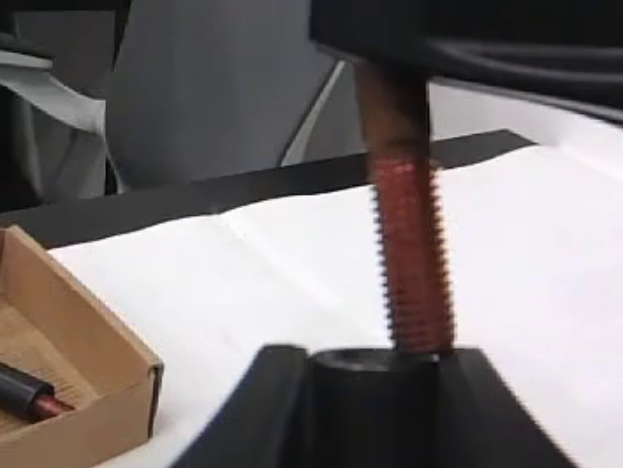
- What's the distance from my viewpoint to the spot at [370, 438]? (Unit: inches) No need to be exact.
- Close to 4 in.
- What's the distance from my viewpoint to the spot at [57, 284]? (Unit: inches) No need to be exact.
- Close to 18 in.
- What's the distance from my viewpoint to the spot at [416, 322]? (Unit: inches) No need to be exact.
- Close to 4 in.
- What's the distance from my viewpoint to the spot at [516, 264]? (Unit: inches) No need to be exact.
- Close to 24 in.
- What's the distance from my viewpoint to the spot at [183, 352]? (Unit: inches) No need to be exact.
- Close to 19 in.
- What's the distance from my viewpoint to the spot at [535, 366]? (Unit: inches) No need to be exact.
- Close to 20 in.
